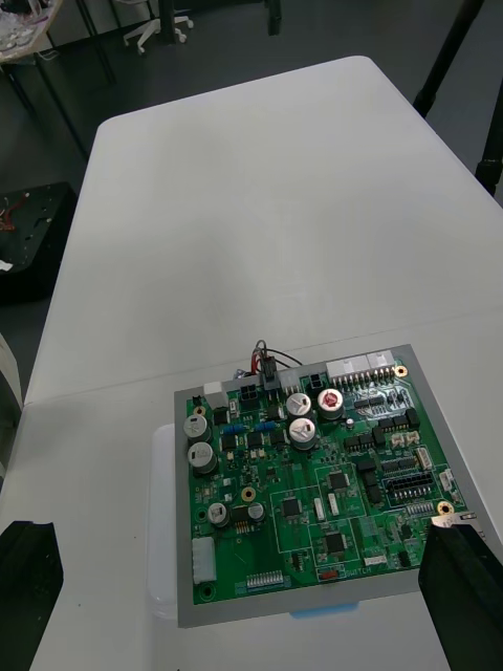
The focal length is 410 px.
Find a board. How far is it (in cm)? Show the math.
Location: (374, 485)
Opposite edges: (190, 496), (444, 455)
Size in the image = √((444 − 190)² + (496 − 455)²) = 257 px
Actual size ≈ 17.1 cm
Distance = focal length × actual size ÷ size in the image = 410 × 17.1 ÷ 257 = 27.3 cm
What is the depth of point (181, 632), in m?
0.356
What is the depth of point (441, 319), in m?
0.503
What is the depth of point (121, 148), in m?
0.967
